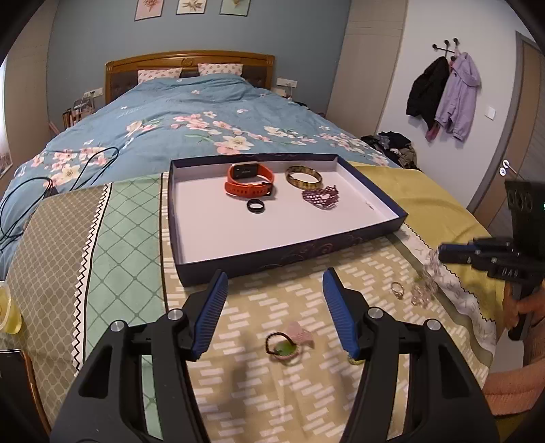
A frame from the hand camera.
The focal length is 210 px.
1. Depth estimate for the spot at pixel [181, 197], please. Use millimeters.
254 millimeters, roughly.
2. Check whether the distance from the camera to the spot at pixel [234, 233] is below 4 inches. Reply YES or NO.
NO
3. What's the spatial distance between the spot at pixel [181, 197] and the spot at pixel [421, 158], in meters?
Around 1.893 meters.
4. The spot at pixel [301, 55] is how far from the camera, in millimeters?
The depth is 1880 millimeters.
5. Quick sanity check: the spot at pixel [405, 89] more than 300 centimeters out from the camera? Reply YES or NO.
NO
